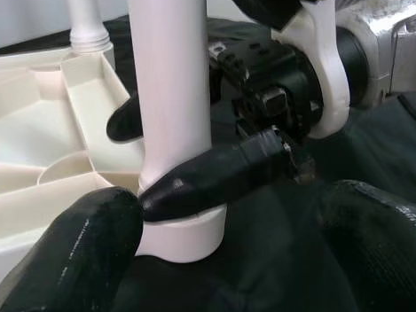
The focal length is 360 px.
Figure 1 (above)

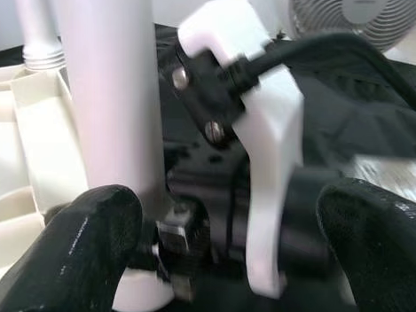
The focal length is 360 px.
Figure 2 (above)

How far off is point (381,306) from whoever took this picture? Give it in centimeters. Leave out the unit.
7.2
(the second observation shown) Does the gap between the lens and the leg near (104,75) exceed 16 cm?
no
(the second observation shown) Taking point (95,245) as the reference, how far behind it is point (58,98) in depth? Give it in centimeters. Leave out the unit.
26.7
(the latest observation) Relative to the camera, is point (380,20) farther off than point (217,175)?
yes
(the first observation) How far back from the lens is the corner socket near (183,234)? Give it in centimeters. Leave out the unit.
18.1
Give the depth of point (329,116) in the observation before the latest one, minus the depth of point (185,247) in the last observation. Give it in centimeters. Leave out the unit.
5.3
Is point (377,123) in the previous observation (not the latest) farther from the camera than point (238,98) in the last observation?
yes
